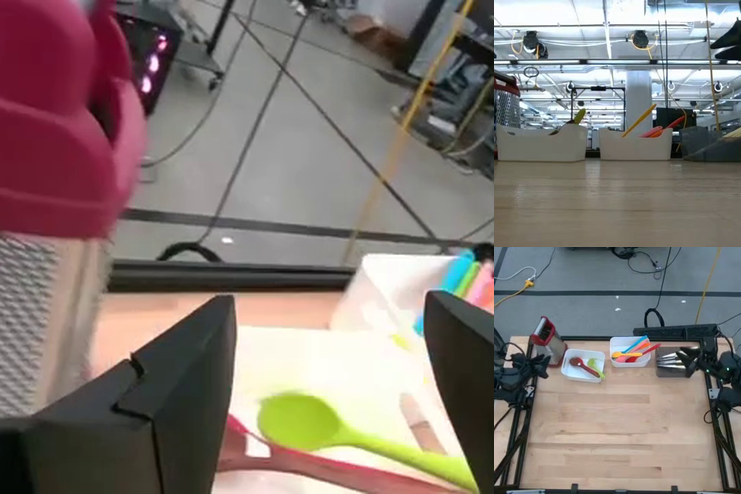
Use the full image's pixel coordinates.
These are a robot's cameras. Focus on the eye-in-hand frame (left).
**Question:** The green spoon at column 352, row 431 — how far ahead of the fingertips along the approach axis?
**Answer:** 17.4 cm along the approach axis.

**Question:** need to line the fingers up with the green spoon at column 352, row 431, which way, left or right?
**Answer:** The green spoon at column 352, row 431? right.

